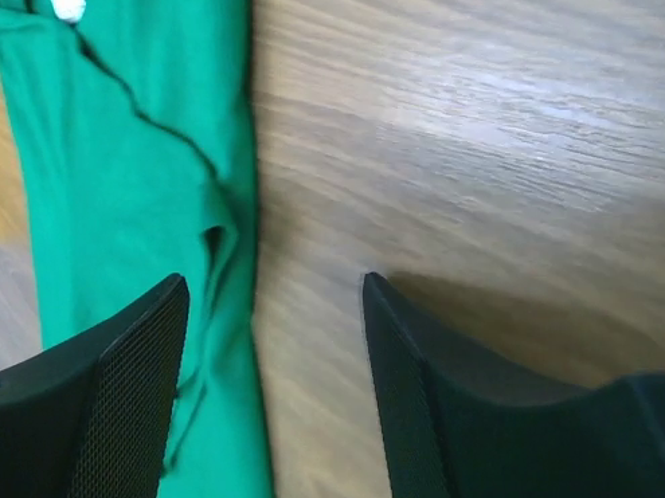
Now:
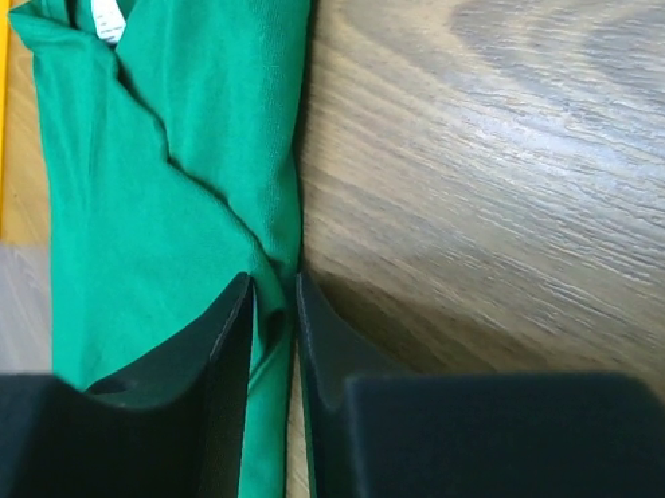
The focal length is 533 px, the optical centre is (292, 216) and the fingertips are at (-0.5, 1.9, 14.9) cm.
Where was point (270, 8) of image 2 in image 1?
out of view
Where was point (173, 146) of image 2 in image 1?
[141, 103]
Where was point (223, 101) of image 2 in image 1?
[182, 54]
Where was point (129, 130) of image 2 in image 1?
[98, 98]
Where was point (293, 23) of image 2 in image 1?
out of view
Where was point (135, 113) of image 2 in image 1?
[101, 81]
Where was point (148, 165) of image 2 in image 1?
[119, 125]
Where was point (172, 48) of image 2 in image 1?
[131, 15]
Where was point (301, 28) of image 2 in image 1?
out of view
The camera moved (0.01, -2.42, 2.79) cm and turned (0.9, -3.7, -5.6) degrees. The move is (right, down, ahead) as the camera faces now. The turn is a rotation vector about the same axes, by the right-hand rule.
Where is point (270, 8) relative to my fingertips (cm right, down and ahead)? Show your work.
Same point in image 1: out of view, so can't triangulate
Estimated depth ≈ 13.7 cm
Right of the camera = (x - centre x) * depth / focal length = (270 - 292) * 13.7 / 533 = -0.6 cm
Down from the camera = (y - centre y) * depth / focal length = (8 - 216) * 13.7 / 533 = -5.3 cm
From the fingertips = (right, down, depth) - fingertips = (-0.6, -5.3, 13.7) - (-0.5, 1.9, 14.9) = (-0.1, -7.2, -1.2) cm
Is that point where the fingertips would close? no
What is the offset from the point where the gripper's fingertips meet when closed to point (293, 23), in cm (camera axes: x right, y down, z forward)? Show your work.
Same point in image 1: out of view, so can't triangulate
Estimated depth ≈ 13.8 cm
Right of the camera = (x - centre x) * depth / focal length = (293 - 292) * 13.8 / 533 = 0.0 cm
Down from the camera = (y - centre y) * depth / focal length = (23 - 216) * 13.8 / 533 = -5.0 cm
From the fingertips = (right, down, depth) - fingertips = (0.0, -5.0, 13.8) - (-0.5, 1.9, 14.9) = (0.5, -6.9, -1.1) cm
Is that point where the fingertips would close? no
